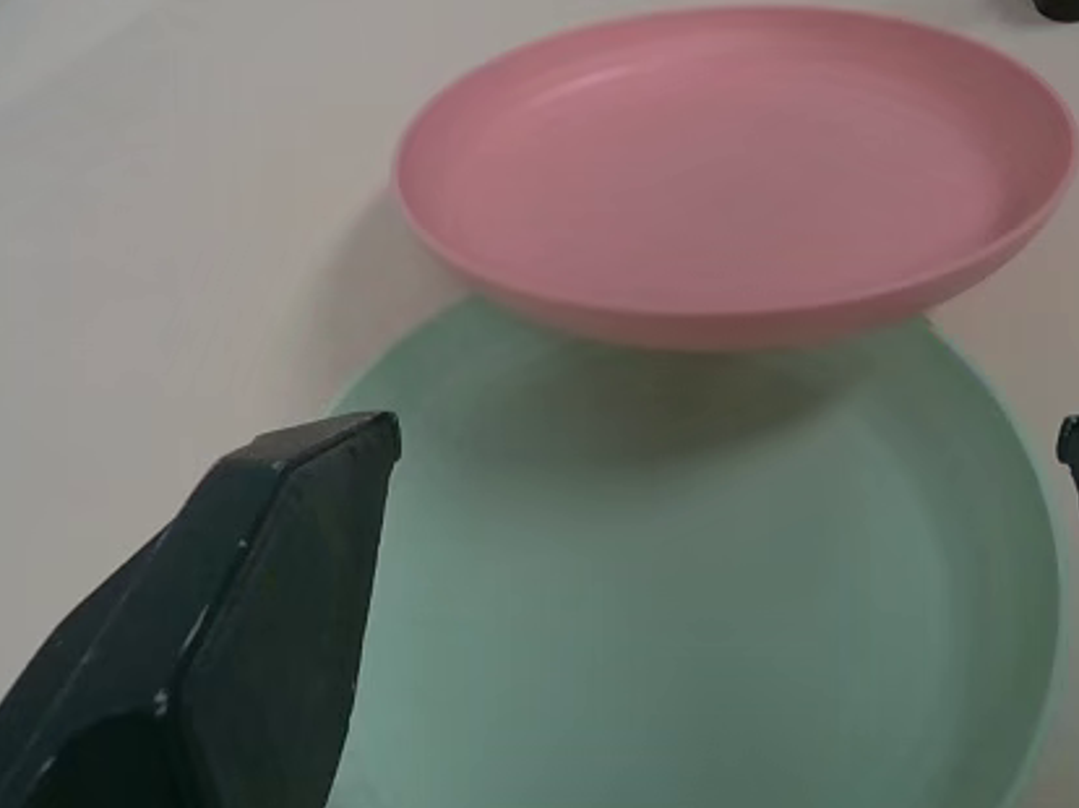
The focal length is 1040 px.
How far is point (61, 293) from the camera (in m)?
0.318
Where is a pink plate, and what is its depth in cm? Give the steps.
Location: (736, 175)
Opposite edges: (397, 177), (1069, 177)
Span in the image = 1069 - 397 = 672 px
Real span ≈ 17.2 cm
Distance from the camera = focal length * real span / span in the image = 1040 * 17.2 / 672 = 26.6 cm
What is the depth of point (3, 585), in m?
0.259
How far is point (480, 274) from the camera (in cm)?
23.4
